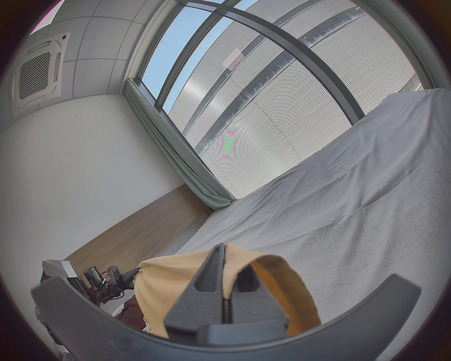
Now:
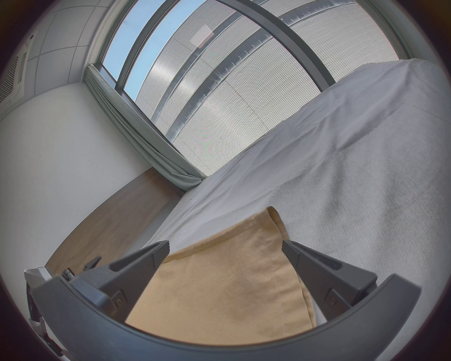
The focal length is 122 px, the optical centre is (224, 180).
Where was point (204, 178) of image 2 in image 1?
[234, 200]
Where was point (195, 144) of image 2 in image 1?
[228, 166]
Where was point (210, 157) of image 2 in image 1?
[241, 180]
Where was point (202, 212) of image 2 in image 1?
[238, 238]
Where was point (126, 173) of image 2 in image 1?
[160, 187]
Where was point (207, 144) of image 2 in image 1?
[239, 168]
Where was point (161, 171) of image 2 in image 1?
[193, 189]
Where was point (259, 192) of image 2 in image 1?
[296, 231]
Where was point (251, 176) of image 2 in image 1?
[287, 212]
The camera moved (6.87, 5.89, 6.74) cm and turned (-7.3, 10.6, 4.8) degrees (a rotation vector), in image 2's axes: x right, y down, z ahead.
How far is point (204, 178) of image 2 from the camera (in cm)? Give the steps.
Same point in image 1: (234, 200)
Lens distortion: small
Corrected for the turn = (234, 200) rotated by (7.3, -10.6, -4.8) degrees = (212, 184)
Disparity in x = 212 - 204 = 8 px, too small to triangulate
Estimated depth: about 119.3 cm
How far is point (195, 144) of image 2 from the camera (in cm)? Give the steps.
Same point in image 1: (228, 166)
Lens distortion: small
Corrected for the turn = (228, 166) rotated by (7.3, -10.6, -4.8) degrees = (203, 150)
Disparity in x = 203 - 195 = 8 px, too small to triangulate
Estimated depth: about 111.7 cm
